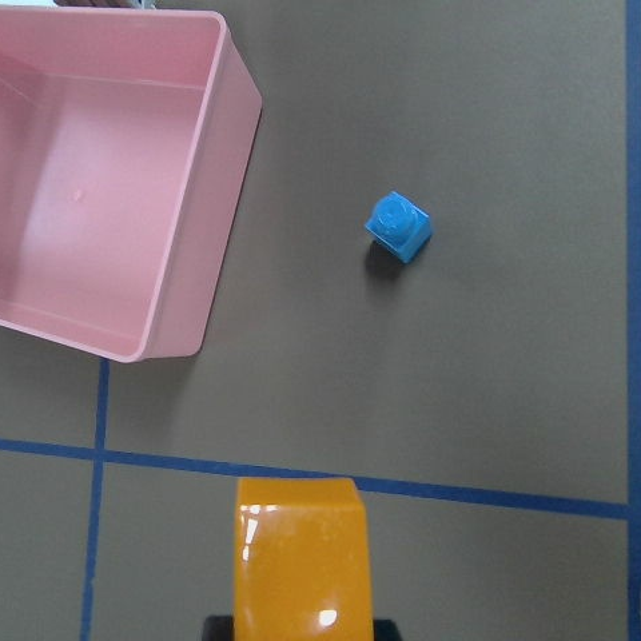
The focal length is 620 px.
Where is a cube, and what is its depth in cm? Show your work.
Location: (399, 225)
Edge pixels: (382, 247), (415, 206)
Span in pixels = sqrt((415 - 382)^2 + (247 - 206)^2) = 53 px
Real span: about 3.6 cm
Distance from the camera = focal length * real span / span in pixels = 620 * 3.6 / 53 = 42.1 cm
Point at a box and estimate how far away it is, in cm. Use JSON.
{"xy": [208, 175], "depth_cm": 43.5}
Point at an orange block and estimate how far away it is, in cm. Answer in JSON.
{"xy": [301, 556], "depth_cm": 14.2}
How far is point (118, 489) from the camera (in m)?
0.509
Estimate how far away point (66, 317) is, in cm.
54.7
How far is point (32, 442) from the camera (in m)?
0.546
